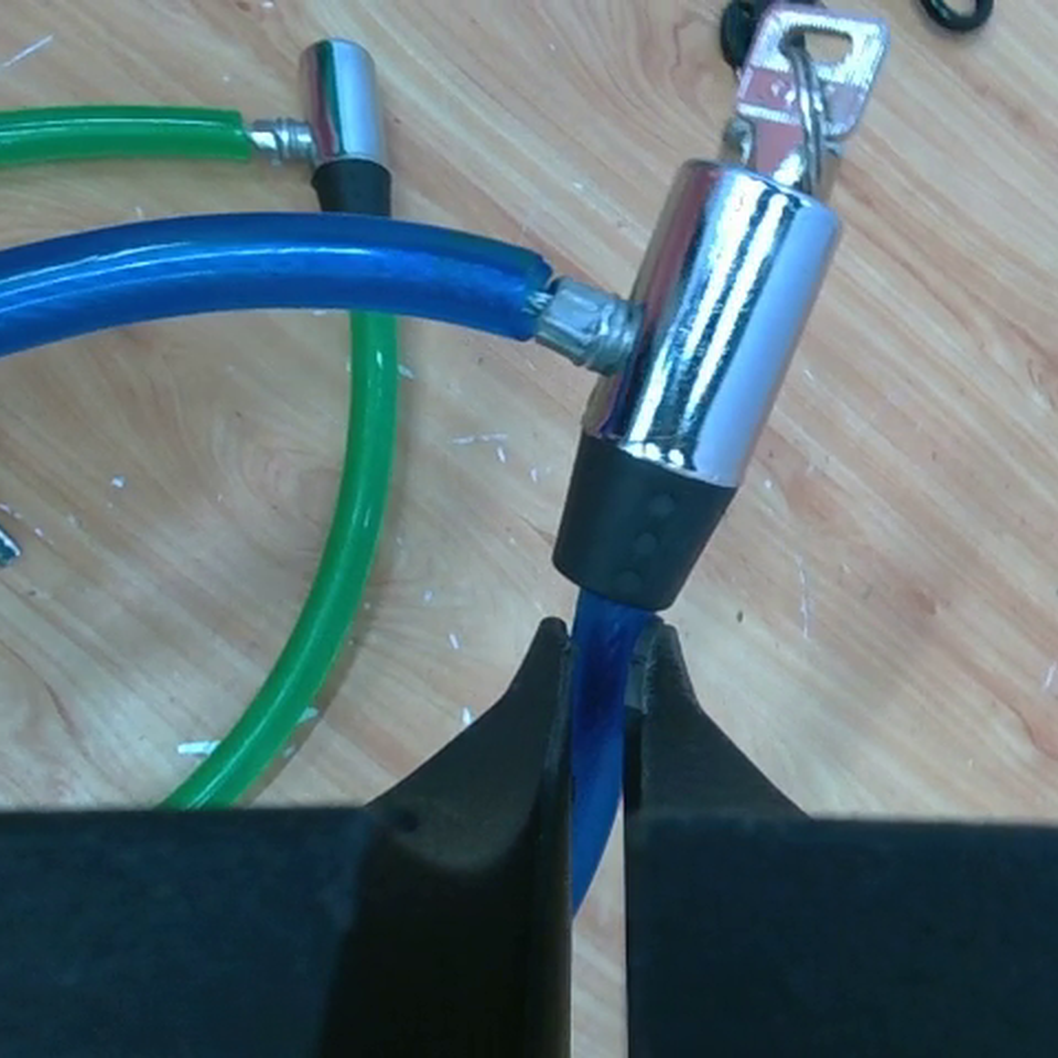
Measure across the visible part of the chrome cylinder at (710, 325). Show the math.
Actual size ~ 3.5 cm
Endpoints: (656, 463), (768, 180)
Size in the image = sqrt((768 - 656)**2 + (463 - 180)**2) = 304 px
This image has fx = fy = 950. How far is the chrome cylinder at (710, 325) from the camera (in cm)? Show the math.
Depth = focal length * actual size / size in the image = 950 * 3.5 / 304 = 10.9 cm
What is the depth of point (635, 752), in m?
0.094
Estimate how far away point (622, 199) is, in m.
0.301
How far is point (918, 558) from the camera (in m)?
0.306
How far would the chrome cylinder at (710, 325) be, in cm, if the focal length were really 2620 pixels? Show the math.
Depth = focal length * actual size / size in the image = 2620 * 3.5 / 304 = 30.2 cm
